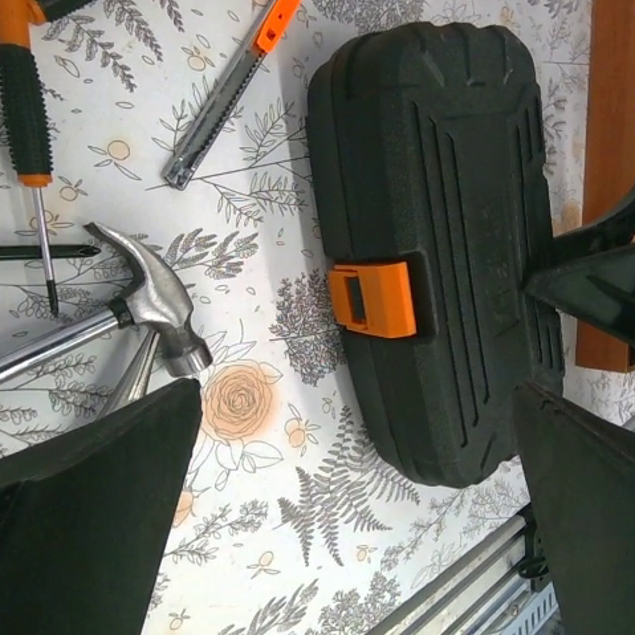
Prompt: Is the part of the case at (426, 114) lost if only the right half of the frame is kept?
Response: no

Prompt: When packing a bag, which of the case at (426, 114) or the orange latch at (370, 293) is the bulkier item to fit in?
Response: the case

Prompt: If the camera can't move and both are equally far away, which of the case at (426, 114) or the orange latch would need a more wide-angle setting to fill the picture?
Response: the case

